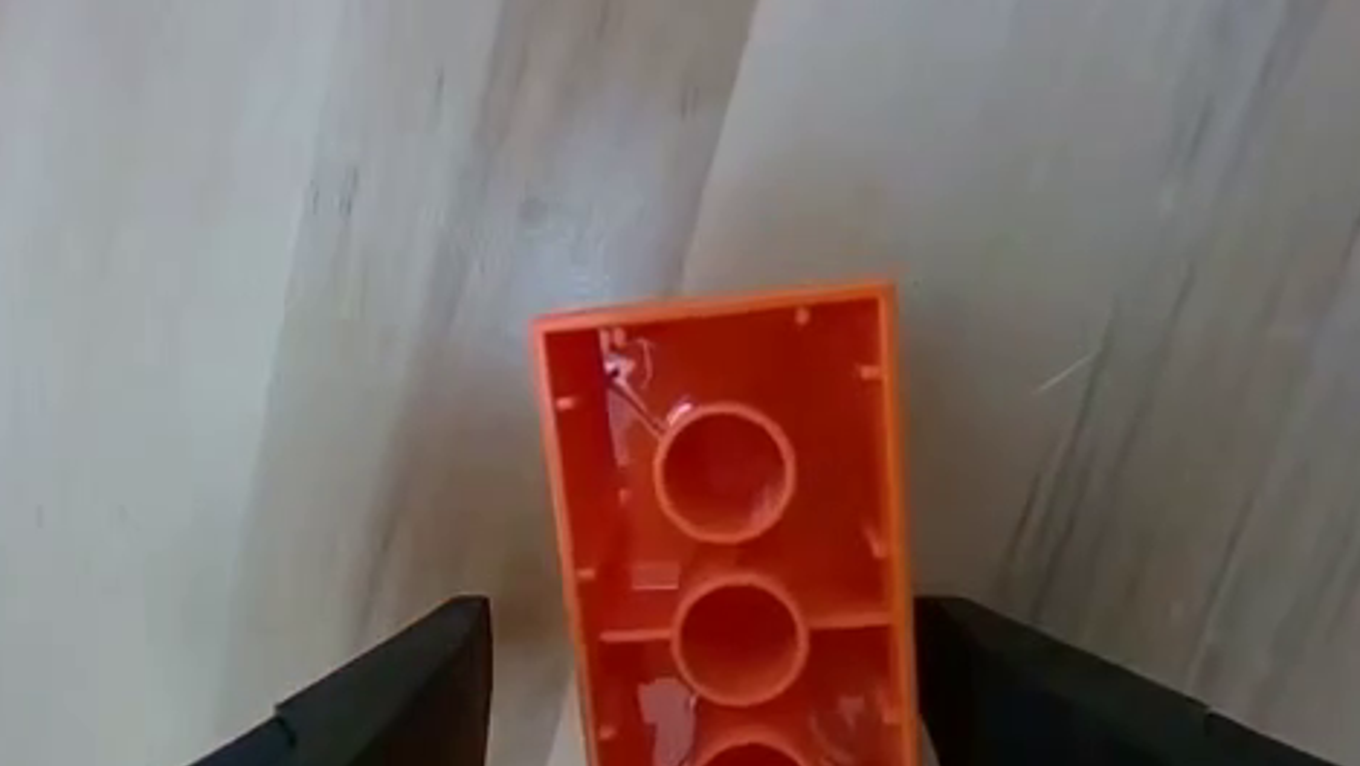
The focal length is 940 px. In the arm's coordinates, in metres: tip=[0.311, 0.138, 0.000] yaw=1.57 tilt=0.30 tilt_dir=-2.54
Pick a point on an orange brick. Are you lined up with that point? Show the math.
Orange brick: pixel (740, 622)
Going straight down, the gripper lands at: (704, 643)
Gap right in the image ≈ 0.005 m
Gap up in the image ≈ 0.008 m
Image right, in the arm's axes = (cos(yaw), sin(yaw)) = (cos(1.57), sin(1.57)) = (0.001, 1.000)
Image up, in the arm's axes = (-sin(yaw), cos(yaw)) = (-1.000, 0.001)
Move = gap right × image right + gap up × image up = 0.005 × (0.001, 1.000) + 0.008 × (-1.000, 0.001) = (-0.008, 0.005) m
Goal = tip + move = (0.311, 0.138) + (-0.008, 0.005) = (0.303, 0.143) m
Distance to move = √((-0.008)² + 0.005²) = 0.009 m
Lined up (within 0.02 m)? 0.009 < 0.02, so yes
